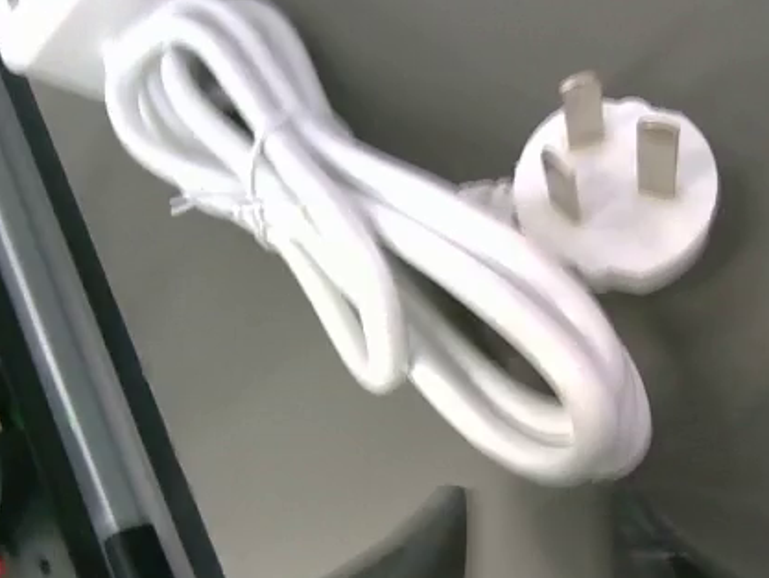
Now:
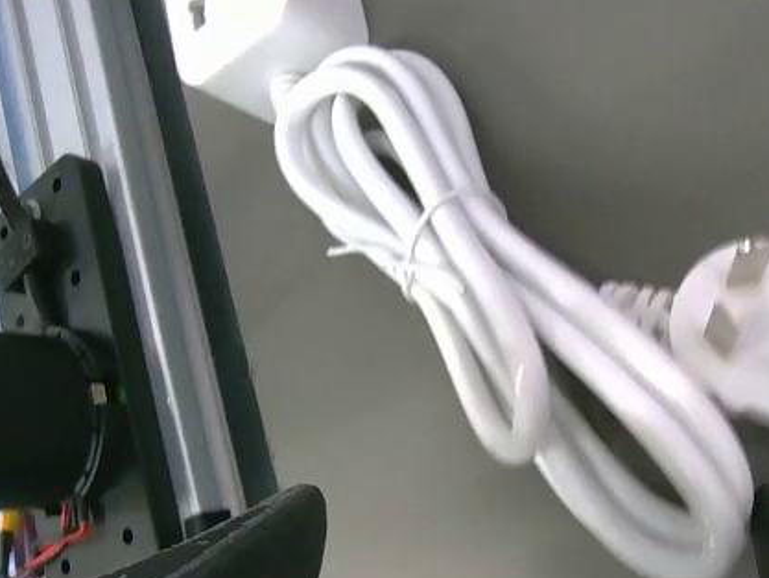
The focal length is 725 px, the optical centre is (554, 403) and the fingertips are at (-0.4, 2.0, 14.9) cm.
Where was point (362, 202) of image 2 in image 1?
[202, 151]
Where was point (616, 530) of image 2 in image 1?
[496, 436]
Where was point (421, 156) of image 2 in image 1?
[250, 89]
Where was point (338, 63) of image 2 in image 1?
[161, 15]
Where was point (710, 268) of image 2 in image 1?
[551, 133]
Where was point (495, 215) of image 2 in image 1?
[332, 133]
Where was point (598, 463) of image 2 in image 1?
[471, 369]
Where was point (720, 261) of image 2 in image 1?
[558, 123]
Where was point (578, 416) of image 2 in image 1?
[446, 323]
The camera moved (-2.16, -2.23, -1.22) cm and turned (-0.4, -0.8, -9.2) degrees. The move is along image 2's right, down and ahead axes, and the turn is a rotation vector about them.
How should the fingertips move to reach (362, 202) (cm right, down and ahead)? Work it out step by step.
Same point in image 1: (202, 151)
Lens distortion: small
Without the rotation = (202, 151) rotated by (0.4, 0.8, 9.2) degrees = (258, 95)
Shift in y = 95 - 202 = -107 px
Pixels from centre = 95 - 403 = -308 px
Depth = (focal length · move down - pixels from centre · move ahead) / shift = (725 · (-2.23) - (-308) · (-1.22)) / (-107) = (-1616.75 - 375.76) / (-107) = -1992.51 / (-107) = 18.6 cm
Right of the camera = (x - centre x) · depth / focal length = (362 - 554) · 18.6 / 725 = -4.9 cm
Down from the camera = (y - centre y) · depth / focal length = (202 - 403) · 18.6 / 725 = -5.2 cm
From the fingertips = (right, down, depth) - fingertips = (-4.9, -5.2, 18.6) - (-0.4, 2.0, 14.9) = (-4.5, -7.2, 3.7) cm
Between the fingers? no
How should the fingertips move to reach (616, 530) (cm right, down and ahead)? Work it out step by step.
Same point in image 1: (496, 436)
Lens distortion: small
Without the rotation = (496, 436) rotated by (0.4, 0.8, 9.2) degrees = (502, 422)
Shift in x = 502 - 616 = -114 px
Pixels from centre = 502 - 554 = -52 px
Depth = (focal length · move right - pixels from centre · move ahead) / shift = (725 · (-2.16) - (-52) · (-1.22)) / (-114) = (-1566 - 63.44) / (-114) = -1629.44 / (-114) = 14.3 cm
Right of the camera = (x - centre x) · depth / focal length = (616 - 554) · 14.3 / 725 = 1.2 cm
Down from the camera = (y - centre y) · depth / focal length = (530 - 403) · 14.3 / 725 = 2.5 cm
From the fingertips = (right, down, depth) - fingertips = (1.2, 2.5, 14.3) - (-0.4, 2.0, 14.9) = (1.6, 0.5, -0.6) cm
Between the fingers? yes
